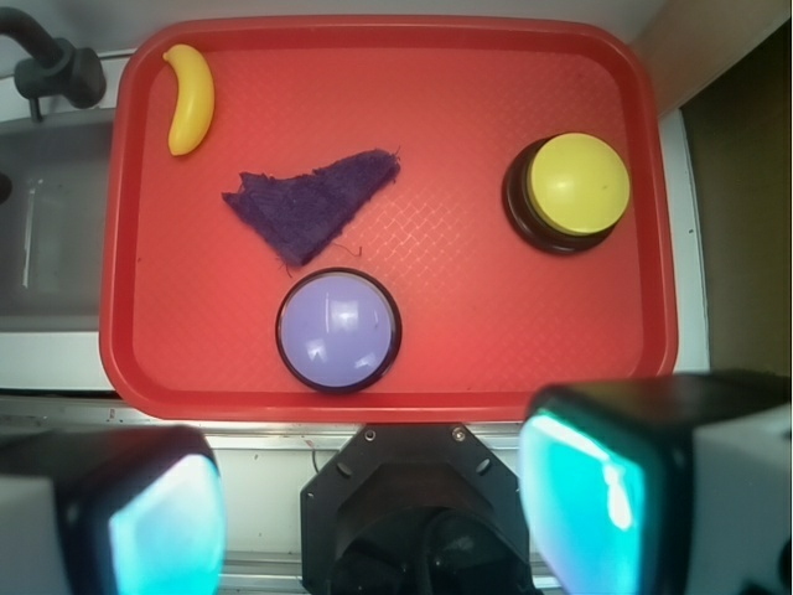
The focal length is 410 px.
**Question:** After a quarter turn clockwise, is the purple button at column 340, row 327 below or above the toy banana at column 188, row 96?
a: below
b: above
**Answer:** a

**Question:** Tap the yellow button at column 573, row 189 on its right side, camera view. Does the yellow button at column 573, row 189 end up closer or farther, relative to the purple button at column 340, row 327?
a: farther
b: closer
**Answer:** b

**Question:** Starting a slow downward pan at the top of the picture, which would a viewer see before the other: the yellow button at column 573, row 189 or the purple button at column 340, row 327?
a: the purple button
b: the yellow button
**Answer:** b

